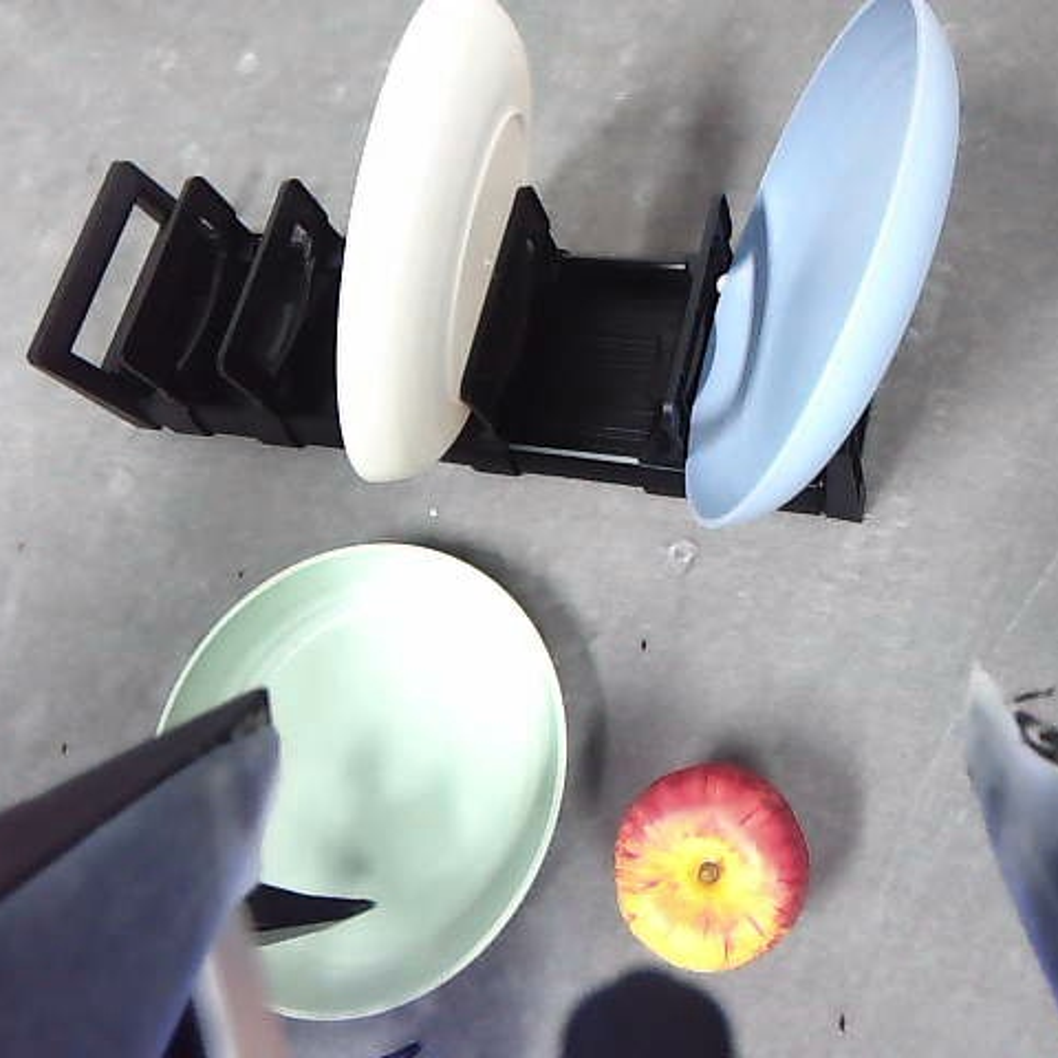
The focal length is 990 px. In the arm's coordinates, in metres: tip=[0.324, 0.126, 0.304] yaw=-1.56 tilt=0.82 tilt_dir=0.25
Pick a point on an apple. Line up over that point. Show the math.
Apple: at (715, 867)
Where the gripper would land: (792, 870)
Offset right in the image ≈ -0.026 m
Offset up in the image ≈ 0.001 m
Image right, in the arm's axes = (cos(yaw), sin(yaw)) = (cos(-1.56), sin(-1.56)) = (0.011, -1.000)
Image up, in the arm's axes = (-sin(yaw), cos(yaw)) = (1.000, 0.011)
Move = offset right × image right + offset up × image up = -0.026 × (0.011, -1.000) + 0.001 × (1.000, 0.011) = (0.001, 0.026) m
Goal = tip + move = (0.324, 0.126) + (0.001, 0.026) = (0.325, 0.152) m
Distance to move = √(0.001² + 0.026²) = 0.026 m
Lined up already (within 0.02 m)? 0.026 ≥ 0.02, so no
